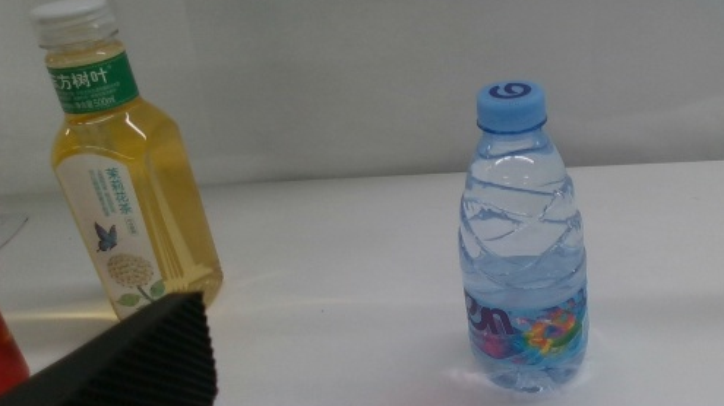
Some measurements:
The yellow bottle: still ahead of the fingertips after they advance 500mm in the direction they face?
no
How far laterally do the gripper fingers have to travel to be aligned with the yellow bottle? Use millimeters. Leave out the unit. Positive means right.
-199
